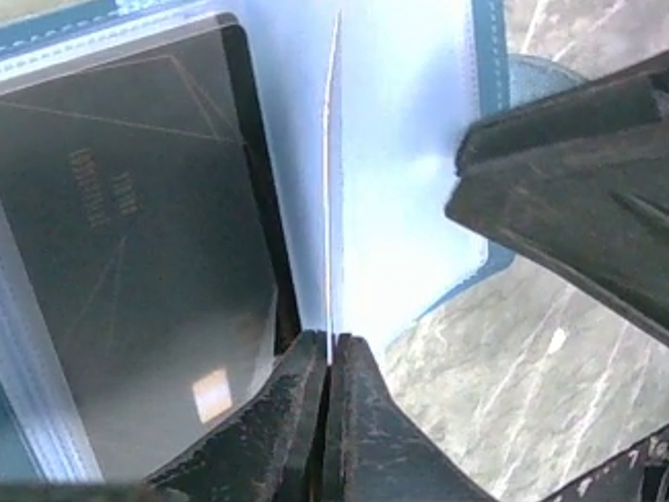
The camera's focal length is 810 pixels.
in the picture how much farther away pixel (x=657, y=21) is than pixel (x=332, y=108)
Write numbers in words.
Ten centimetres
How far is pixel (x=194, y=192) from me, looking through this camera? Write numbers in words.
Sixteen centimetres
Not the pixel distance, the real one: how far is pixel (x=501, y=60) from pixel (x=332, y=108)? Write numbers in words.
Six centimetres
